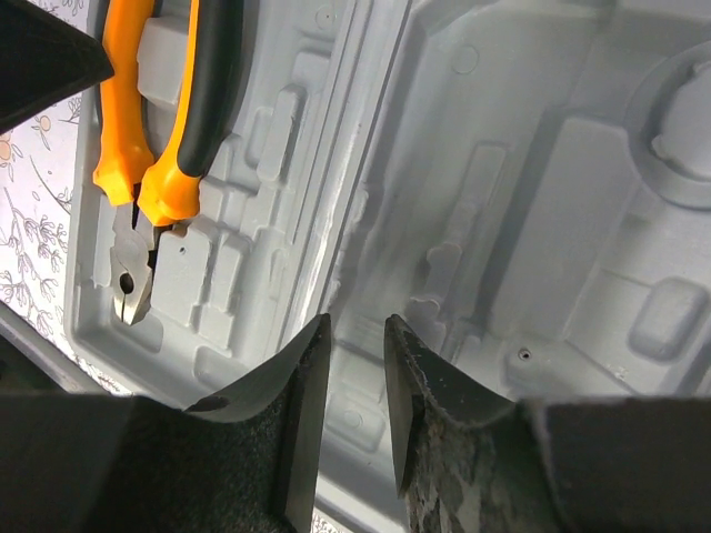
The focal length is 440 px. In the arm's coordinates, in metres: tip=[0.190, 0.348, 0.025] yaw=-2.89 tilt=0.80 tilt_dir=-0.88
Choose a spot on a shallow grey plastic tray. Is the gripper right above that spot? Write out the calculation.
Shallow grey plastic tray: pixel (484, 171)
Going straight down, the gripper lands at: (373, 315)
Offset right in the image ≈ 0.038 m
Offset up in the image ≈ 0.052 m
Image right, in the arm's axes = (cos(yaw), sin(yaw)) = (cos(-2.89), sin(-2.89)) = (-0.969, -0.249)
Image up, in the arm's axes = (-sin(yaw), cos(yaw)) = (0.249, -0.969)
Move = offset right × image right + offset up × image up = 0.038 × (-0.969, -0.249) + 0.052 × (0.249, -0.969) = (-0.024, -0.060) m
Goal = tip + move = (0.190, 0.348) + (-0.024, -0.060) = (0.166, 0.288) m
Length of the move = √((-0.024)² + (-0.060)²) = 0.065 m
Lined up (within 0.02 m)? 0.065 ≥ 0.02, so no
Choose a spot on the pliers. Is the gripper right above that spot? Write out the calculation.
Pliers: pixel (153, 194)
Going straight down, the gripper lands at: (373, 315)
Offset right in the image ≈ -0.086 m
Offset up in the image ≈ 0.046 m
Image right, in the arm's axes = (cos(yaw), sin(yaw)) = (cos(-2.89), sin(-2.89)) = (-0.969, -0.249)
Image up, in the arm's axes = (-sin(yaw), cos(yaw)) = (0.249, -0.969)
Move = offset right × image right + offset up × image up = -0.086 × (-0.969, -0.249) + 0.046 × (0.249, -0.969) = (0.095, -0.023) m
Goal = tip + move = (0.190, 0.348) + (0.095, -0.023) = (0.285, 0.325) m
Length of the move = √(0.095² + (-0.023)²) = 0.098 m
Lined up (within 0.02 m)? 0.098 ≥ 0.02, so no
